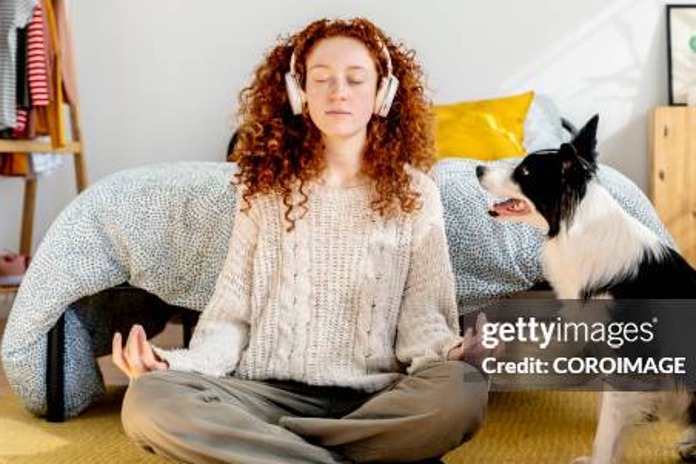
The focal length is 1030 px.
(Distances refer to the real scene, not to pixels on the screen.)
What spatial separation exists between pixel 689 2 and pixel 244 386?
2.96 metres

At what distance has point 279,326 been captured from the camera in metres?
1.78

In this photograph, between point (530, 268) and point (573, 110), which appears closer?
point (530, 268)

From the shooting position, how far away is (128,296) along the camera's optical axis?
2.50 metres

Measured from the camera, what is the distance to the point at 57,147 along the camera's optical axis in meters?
3.67

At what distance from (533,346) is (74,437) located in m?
1.47

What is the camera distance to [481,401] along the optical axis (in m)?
1.62

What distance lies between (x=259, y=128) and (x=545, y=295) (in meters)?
0.91

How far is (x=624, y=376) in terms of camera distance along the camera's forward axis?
1624 millimetres

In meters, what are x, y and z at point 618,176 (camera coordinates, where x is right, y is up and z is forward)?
(0.67, 0.14, 2.53)

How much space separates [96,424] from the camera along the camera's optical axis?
2.26 m

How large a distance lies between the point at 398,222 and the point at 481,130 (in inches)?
73.6

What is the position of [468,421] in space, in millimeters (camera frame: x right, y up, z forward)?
(189, -296, 1597)

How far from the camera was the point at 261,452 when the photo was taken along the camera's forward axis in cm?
156

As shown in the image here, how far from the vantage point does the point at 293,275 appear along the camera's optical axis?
5.85 ft

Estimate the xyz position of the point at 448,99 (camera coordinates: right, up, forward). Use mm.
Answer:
(403, 529, 4100)

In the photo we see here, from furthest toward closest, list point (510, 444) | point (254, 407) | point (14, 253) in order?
point (14, 253), point (510, 444), point (254, 407)

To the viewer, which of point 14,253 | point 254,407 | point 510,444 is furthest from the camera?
point 14,253

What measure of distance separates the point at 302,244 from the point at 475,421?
0.43 meters

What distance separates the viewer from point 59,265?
7.27 ft

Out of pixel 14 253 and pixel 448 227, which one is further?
pixel 14 253

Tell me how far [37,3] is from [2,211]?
3.25 feet
